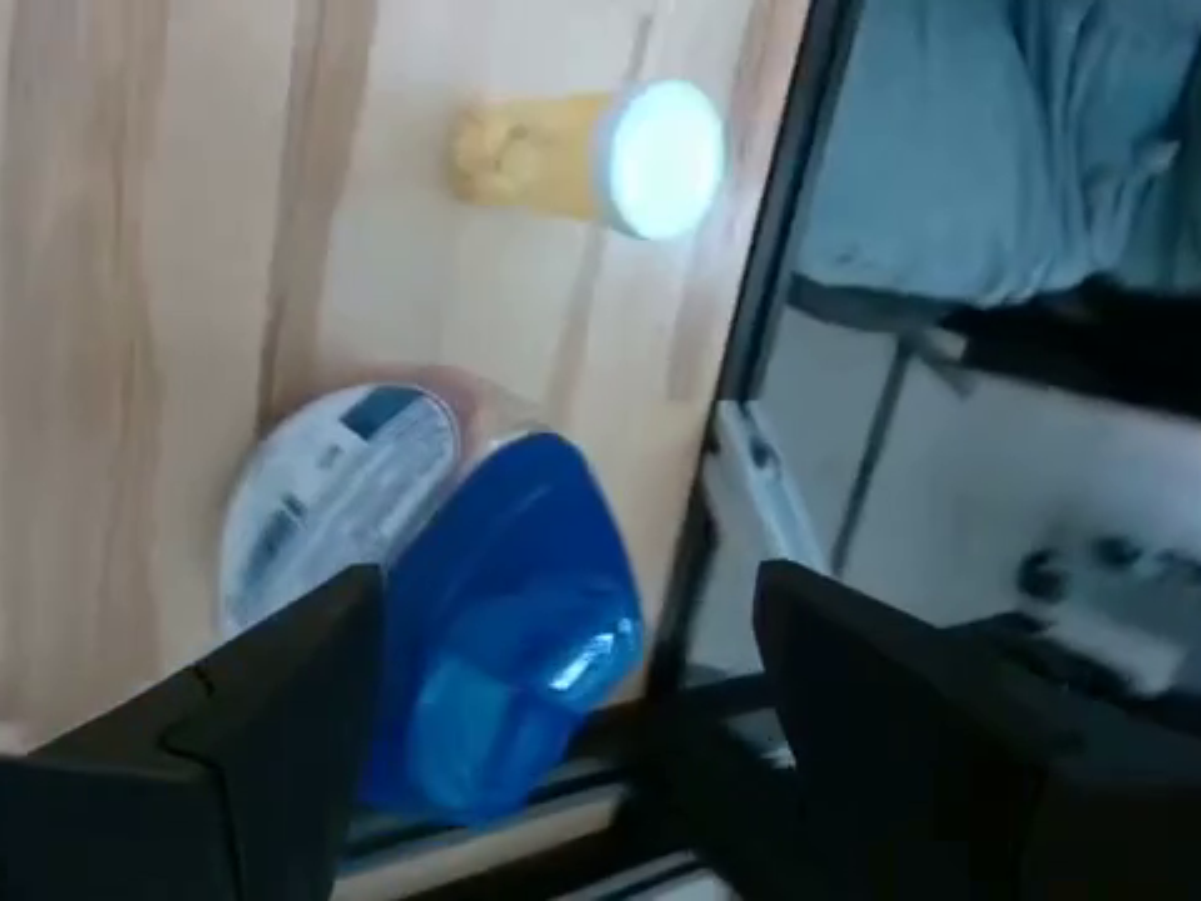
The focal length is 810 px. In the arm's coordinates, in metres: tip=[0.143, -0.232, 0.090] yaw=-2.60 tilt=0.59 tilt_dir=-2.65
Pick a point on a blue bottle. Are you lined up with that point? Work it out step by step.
Blue bottle: pixel (514, 649)
Where the gripper would land: (536, 576)
Error right in the picture ~ -0.006 m
Error up in the picture ~ -0.008 m
Picture right, in the arm's axes = (cos(yaw), sin(yaw)) = (cos(-2.60), sin(-2.60)) = (-0.857, -0.516)
Picture up, in the arm's axes = (-sin(yaw), cos(yaw)) = (0.516, -0.857)
Move = error right * picture right + error up * picture up = -0.006 * (-0.857, -0.516) + (-0.008) * (0.516, -0.857) = (0.001, 0.010) m
Goal = tip + move = (0.143, -0.232) + (0.001, 0.010) = (0.144, -0.222) m
Distance to move = sqrt(0.001**2 + 0.010**2) = 0.010 m
Lined up (within 0.02 m)? 0.010 < 0.02, so yes
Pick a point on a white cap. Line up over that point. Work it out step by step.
White cap: pixel (656, 141)
Where the gripper would land: (536, 576)
Error right in the picture ~ 0.042 m
Error up in the picture ~ 0.059 m
Picture right, in the arm's axes = (cos(yaw), sin(yaw)) = (cos(-2.60), sin(-2.60)) = (-0.857, -0.516)
Picture up, in the arm's axes = (-sin(yaw), cos(yaw)) = (0.516, -0.857)
Move = error right * picture right + error up * picture up = 0.042 * (-0.857, -0.516) + 0.059 * (0.516, -0.857) = (-0.006, -0.072) m
Goal = tip + move = (0.143, -0.232) + (-0.006, -0.072) = (0.137, -0.304) m
Distance to move = sqrt((-0.006)**2 + (-0.072)**2) = 0.072 m
Lined up already (within 0.02 m)? 0.072 >= 0.02, so no
